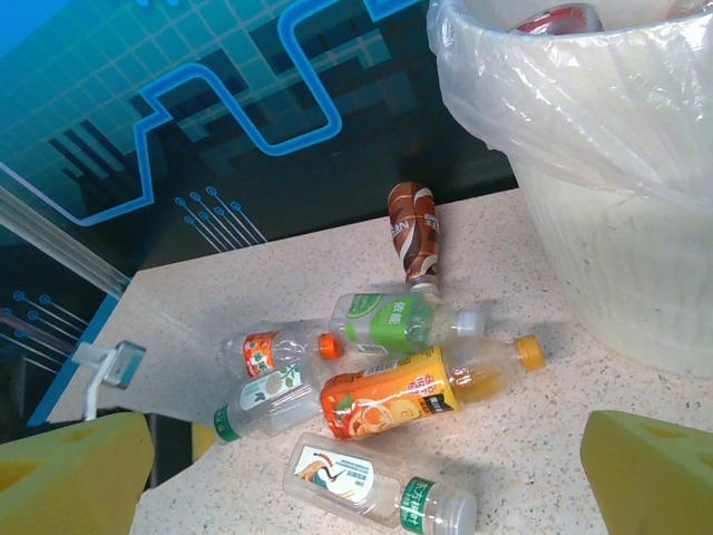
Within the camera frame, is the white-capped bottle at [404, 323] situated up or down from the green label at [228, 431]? up
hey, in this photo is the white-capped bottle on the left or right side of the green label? right
